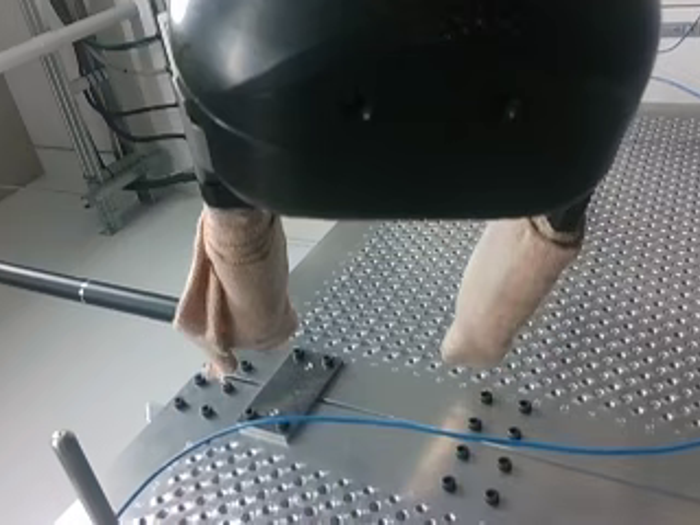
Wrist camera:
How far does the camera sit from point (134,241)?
Maybe 2.25 metres.
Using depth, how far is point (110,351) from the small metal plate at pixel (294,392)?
About 1.49 metres apart.
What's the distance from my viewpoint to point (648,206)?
Looks like 0.75 metres.
